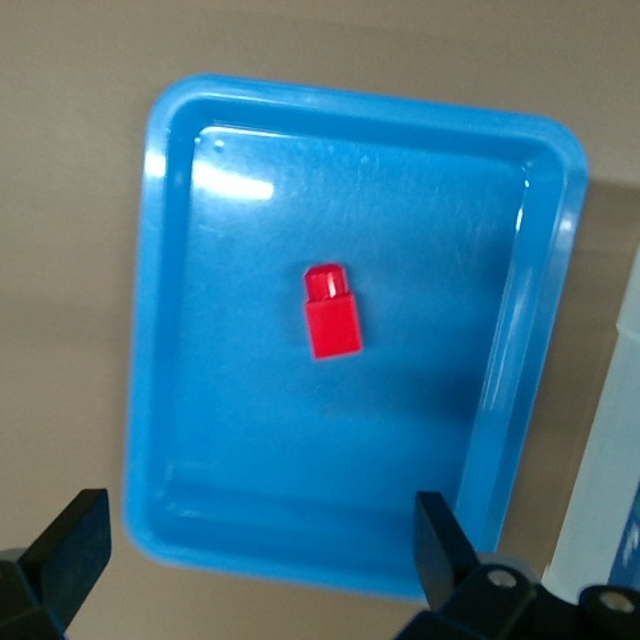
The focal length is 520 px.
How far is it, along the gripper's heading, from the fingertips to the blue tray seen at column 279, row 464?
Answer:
213mm
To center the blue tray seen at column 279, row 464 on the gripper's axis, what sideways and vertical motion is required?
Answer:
1mm to the left / 58mm down
